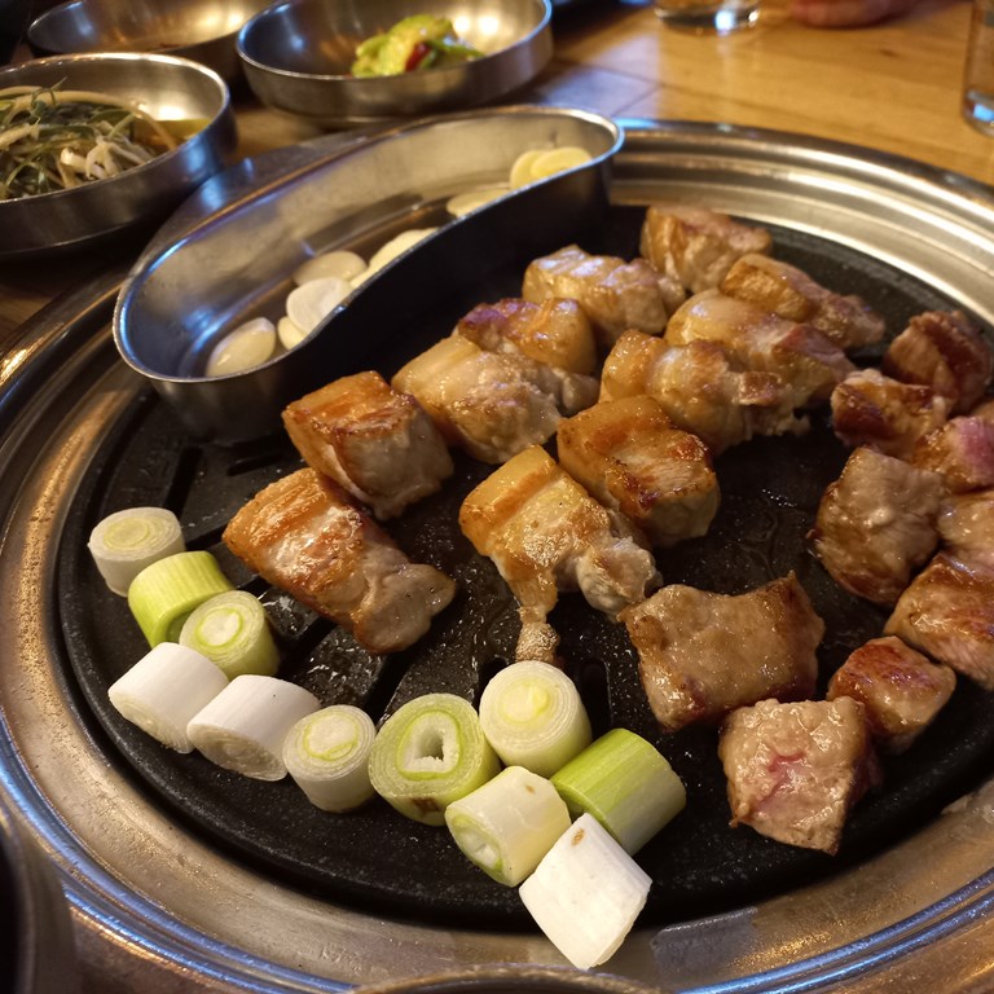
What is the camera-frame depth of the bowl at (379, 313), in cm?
39.5
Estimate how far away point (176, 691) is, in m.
0.230
